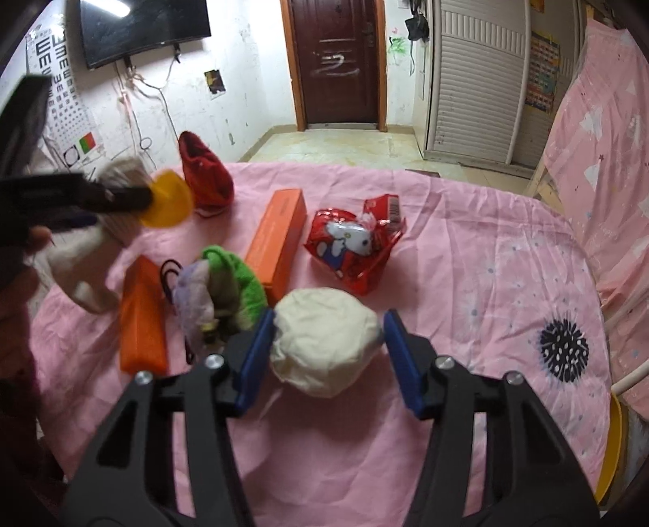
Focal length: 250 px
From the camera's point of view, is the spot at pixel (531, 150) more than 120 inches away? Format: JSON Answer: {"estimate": false}
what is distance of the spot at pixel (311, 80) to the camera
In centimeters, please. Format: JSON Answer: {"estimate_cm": 199.9}
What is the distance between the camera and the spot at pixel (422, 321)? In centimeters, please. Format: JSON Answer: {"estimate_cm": 13.5}
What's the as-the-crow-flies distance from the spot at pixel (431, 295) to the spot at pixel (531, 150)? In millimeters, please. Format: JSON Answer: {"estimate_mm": 2308}
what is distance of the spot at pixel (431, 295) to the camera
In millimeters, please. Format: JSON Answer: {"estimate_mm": 144}
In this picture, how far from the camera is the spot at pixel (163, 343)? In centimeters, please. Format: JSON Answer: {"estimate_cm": 12.5}
